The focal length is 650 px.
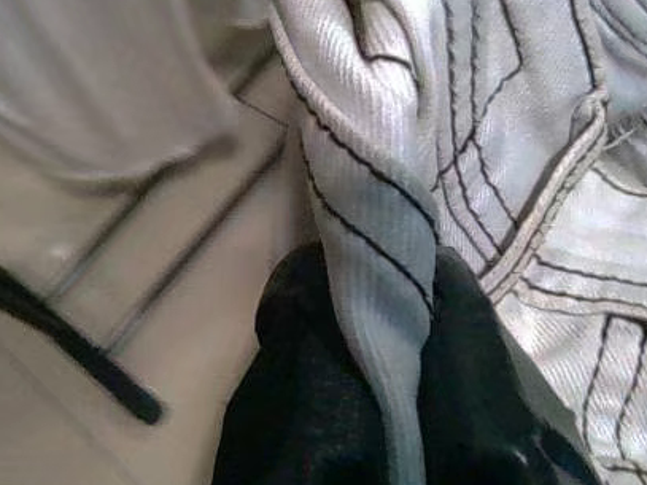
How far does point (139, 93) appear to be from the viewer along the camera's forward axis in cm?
82.8

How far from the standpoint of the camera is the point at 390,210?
0.209ft

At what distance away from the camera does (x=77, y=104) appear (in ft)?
2.701

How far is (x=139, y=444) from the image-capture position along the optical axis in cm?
88.2

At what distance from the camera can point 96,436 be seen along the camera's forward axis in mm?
898

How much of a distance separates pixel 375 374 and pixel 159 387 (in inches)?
35.36

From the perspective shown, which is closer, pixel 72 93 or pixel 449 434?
pixel 449 434

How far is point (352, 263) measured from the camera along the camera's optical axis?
0.064 metres

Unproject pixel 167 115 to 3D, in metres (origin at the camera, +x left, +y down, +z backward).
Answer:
(0.212, -0.174, -0.881)

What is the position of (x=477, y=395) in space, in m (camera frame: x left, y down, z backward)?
(-0.015, 0.015, -0.062)

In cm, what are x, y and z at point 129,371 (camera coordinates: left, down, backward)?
(27.6, 18.4, -92.8)

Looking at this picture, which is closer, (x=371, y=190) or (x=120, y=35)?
(x=371, y=190)

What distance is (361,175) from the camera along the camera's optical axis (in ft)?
0.210

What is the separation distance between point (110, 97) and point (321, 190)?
0.825 m

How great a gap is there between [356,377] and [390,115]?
2.6 centimetres

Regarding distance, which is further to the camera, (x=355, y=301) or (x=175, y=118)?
(x=175, y=118)

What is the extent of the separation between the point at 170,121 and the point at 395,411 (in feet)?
2.884

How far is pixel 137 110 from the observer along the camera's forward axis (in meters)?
0.858

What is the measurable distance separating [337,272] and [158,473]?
882 mm

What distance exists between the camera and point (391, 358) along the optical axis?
0.063 m
